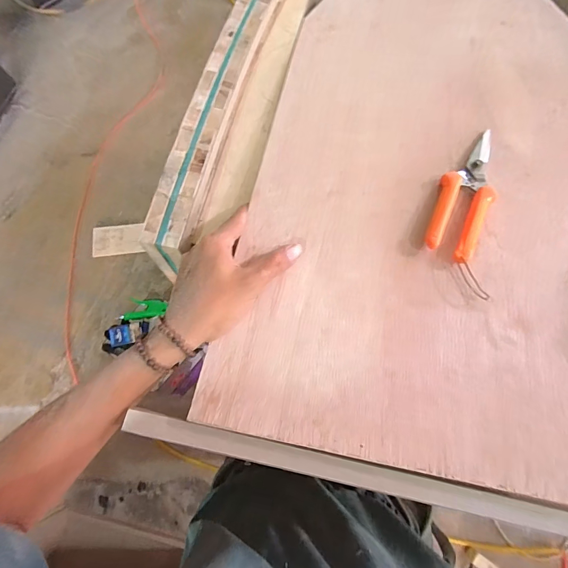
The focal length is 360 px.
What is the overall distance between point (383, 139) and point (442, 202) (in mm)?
107

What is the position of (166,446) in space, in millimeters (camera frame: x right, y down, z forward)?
(-483, 666, 1480)

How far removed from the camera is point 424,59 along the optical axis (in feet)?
1.574

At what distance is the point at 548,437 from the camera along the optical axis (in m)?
0.293

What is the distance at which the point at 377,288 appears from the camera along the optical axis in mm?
345

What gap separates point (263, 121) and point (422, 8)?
312 millimetres

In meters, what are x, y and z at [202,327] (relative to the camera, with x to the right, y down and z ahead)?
(-0.068, 0.037, 0.302)

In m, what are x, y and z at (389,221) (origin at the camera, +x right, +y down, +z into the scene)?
(0.110, -0.065, 0.375)

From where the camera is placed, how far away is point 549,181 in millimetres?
404

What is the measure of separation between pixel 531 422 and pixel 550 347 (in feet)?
0.239

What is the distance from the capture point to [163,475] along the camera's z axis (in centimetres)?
146.3

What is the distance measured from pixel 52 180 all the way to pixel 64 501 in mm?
1502

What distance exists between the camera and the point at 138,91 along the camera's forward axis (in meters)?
2.101

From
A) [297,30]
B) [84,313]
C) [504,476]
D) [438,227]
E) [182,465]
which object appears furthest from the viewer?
[84,313]

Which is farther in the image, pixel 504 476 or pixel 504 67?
pixel 504 67

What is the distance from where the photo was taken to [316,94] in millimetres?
445

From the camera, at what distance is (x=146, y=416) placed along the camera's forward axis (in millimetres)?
302

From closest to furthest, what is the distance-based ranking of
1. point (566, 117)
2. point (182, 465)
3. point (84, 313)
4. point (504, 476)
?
point (504, 476) → point (566, 117) → point (182, 465) → point (84, 313)

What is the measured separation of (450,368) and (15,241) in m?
2.132

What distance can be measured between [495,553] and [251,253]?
5.632ft

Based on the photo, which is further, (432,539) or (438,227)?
(432,539)

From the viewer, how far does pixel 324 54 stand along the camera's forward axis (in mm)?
483

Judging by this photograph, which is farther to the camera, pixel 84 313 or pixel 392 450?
pixel 84 313
